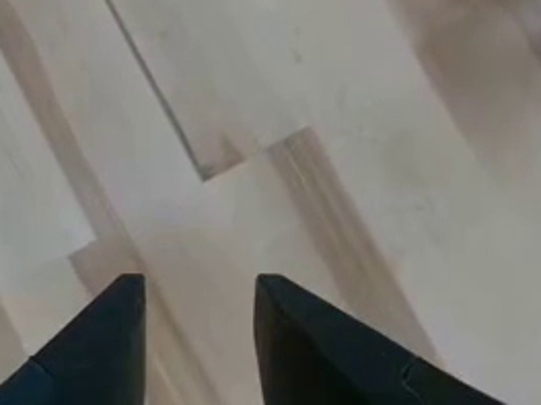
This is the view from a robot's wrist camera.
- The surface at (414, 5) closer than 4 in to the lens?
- no
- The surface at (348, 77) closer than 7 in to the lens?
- no
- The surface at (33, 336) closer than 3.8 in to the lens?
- no
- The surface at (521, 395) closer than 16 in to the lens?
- yes
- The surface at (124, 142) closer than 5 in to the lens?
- no
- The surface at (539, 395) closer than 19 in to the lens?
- yes
